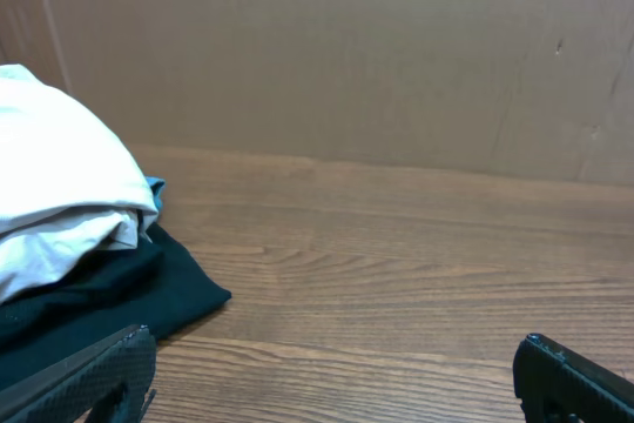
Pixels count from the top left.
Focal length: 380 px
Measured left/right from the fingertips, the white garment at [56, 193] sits 17.9cm left.
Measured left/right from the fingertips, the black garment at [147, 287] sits 14.7cm left.
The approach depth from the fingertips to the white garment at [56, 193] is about 15.0cm.
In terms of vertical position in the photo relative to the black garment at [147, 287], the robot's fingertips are further down.
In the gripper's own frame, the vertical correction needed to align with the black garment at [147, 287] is 10.8cm down.
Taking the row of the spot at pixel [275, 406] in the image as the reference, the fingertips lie above it.
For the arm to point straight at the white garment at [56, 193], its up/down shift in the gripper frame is 2.3cm down.
